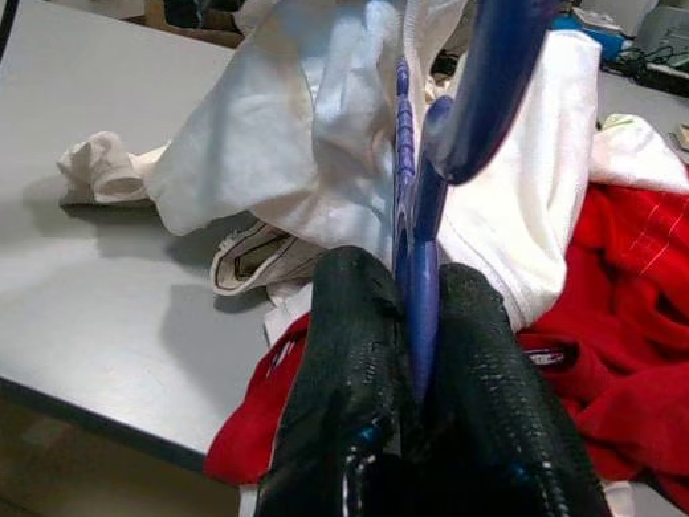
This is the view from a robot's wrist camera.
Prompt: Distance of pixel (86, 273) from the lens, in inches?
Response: About 13 inches

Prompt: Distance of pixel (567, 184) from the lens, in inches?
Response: About 12 inches

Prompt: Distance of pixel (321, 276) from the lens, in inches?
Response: About 3 inches

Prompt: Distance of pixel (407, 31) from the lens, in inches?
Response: About 9 inches

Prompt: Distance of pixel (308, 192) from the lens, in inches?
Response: About 11 inches

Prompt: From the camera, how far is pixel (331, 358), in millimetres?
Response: About 65 millimetres

